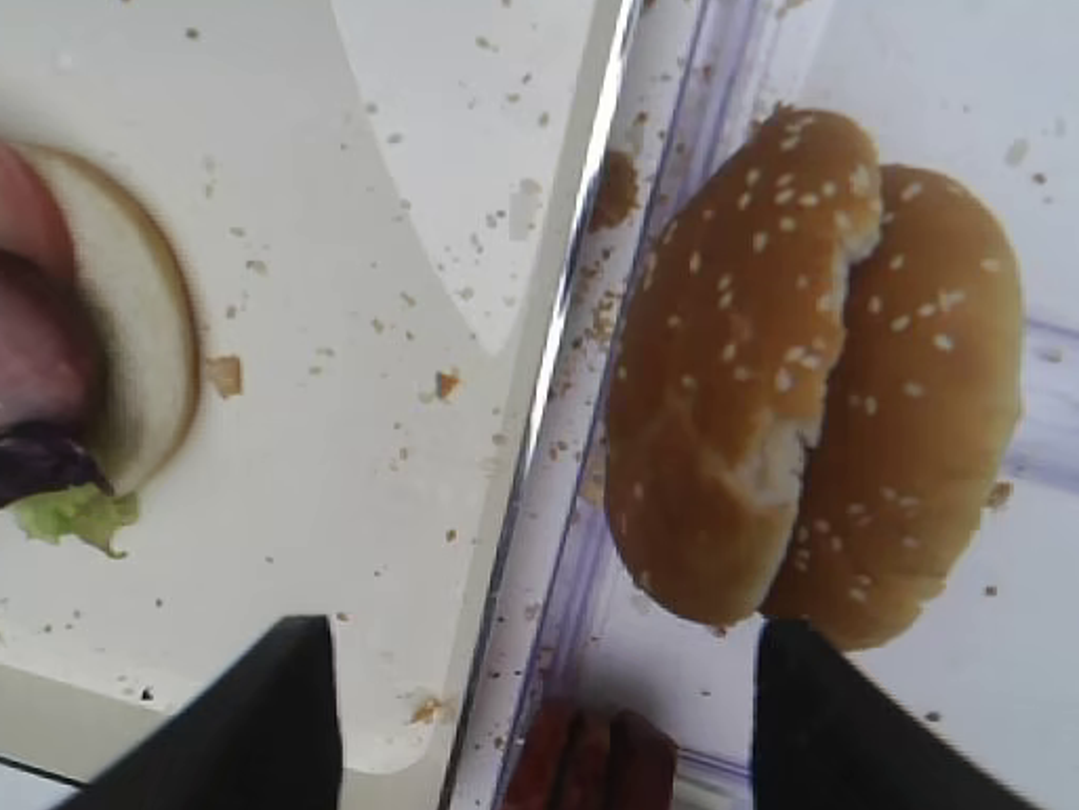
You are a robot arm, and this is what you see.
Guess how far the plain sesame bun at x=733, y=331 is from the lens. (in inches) 5.7 inches
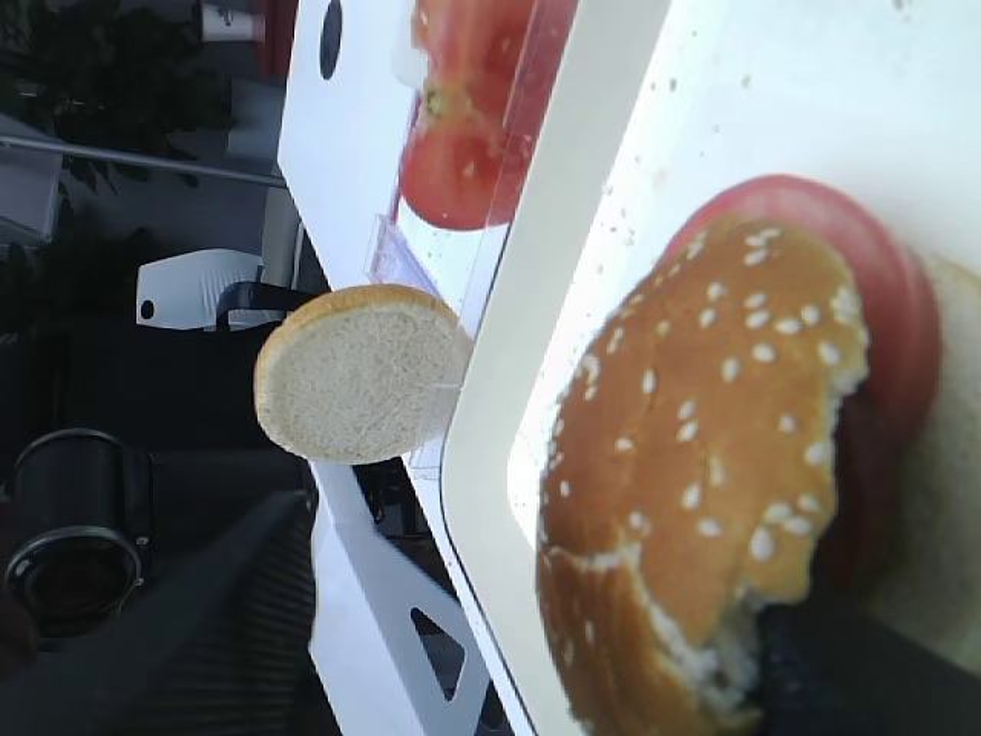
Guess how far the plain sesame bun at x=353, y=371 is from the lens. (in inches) 11.2 inches
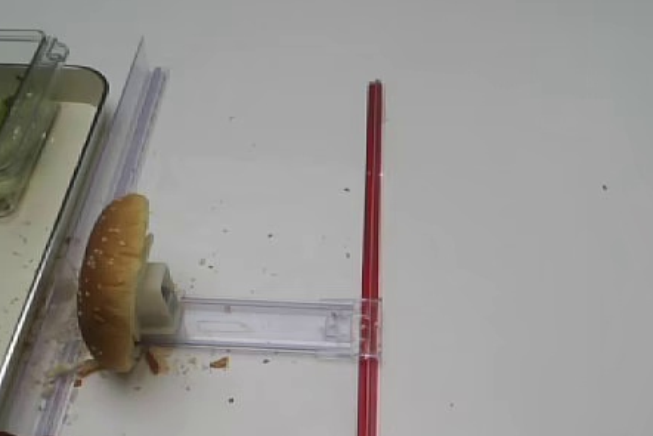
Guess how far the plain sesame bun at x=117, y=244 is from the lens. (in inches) 13.5 inches
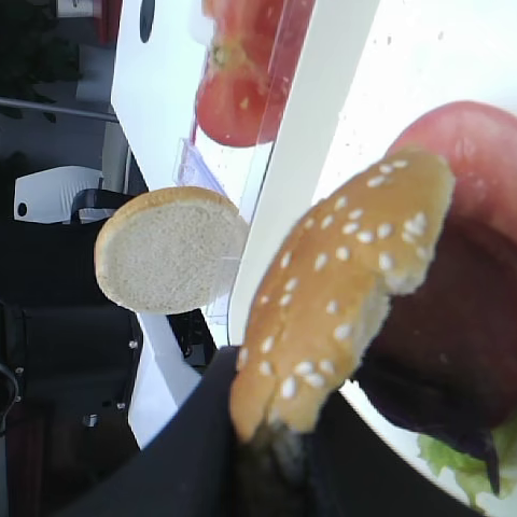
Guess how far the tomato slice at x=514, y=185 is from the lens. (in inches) 5.0 inches
